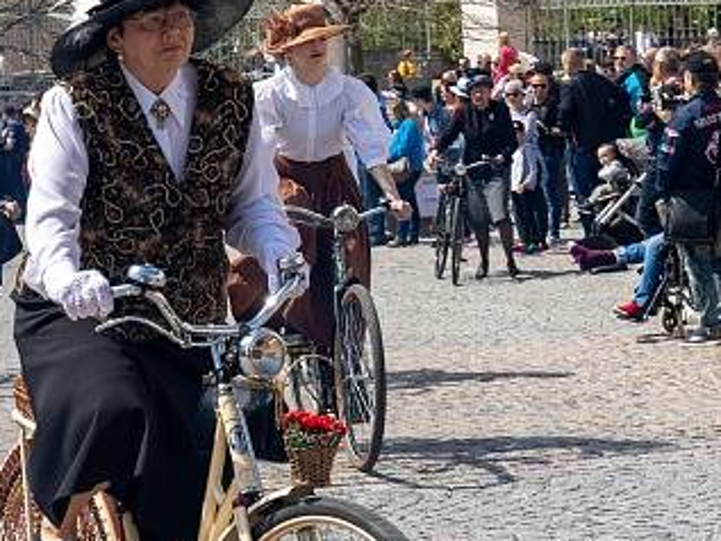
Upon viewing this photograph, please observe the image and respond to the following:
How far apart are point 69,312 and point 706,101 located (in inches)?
473

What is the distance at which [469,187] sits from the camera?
83.6 ft

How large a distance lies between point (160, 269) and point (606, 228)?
52.8ft

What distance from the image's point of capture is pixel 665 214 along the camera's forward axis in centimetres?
1831

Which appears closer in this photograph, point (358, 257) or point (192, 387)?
point (192, 387)

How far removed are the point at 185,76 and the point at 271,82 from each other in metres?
6.57

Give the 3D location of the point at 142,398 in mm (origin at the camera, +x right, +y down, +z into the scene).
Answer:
(-476, 280, 6450)

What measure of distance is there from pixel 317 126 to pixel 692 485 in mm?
2592

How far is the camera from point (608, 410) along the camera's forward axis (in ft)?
47.9

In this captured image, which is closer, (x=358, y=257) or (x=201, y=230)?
(x=201, y=230)

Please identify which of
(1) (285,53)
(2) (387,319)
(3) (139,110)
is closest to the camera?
(3) (139,110)

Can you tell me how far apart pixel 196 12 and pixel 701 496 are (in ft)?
16.0

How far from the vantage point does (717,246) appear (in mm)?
17978

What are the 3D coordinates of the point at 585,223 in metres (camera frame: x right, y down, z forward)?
(2.00, -0.41, 26.50)

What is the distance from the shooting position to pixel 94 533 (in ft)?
22.1

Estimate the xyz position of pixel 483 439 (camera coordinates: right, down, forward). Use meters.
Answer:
(0.56, 0.77, 13.52)

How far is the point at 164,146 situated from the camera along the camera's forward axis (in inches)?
269

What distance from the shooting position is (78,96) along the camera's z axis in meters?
6.78

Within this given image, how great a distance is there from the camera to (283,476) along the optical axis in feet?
39.8

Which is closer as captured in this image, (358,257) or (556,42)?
(358,257)

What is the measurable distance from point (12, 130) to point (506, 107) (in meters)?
6.55

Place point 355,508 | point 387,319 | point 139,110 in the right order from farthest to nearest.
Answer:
point 387,319 → point 139,110 → point 355,508

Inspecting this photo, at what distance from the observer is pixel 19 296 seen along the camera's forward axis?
6851mm
